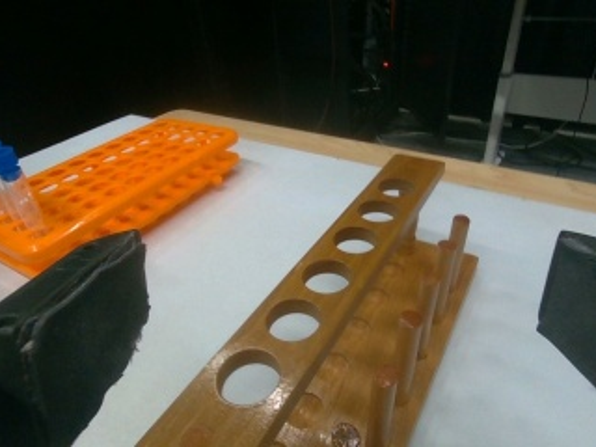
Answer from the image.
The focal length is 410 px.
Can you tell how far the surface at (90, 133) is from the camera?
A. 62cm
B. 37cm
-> A
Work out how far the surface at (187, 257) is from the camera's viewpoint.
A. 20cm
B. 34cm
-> B
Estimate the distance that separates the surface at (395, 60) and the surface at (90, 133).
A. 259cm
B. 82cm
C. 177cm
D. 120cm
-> C
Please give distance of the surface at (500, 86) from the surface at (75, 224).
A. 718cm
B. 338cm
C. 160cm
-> C
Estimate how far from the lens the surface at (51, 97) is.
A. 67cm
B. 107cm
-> B
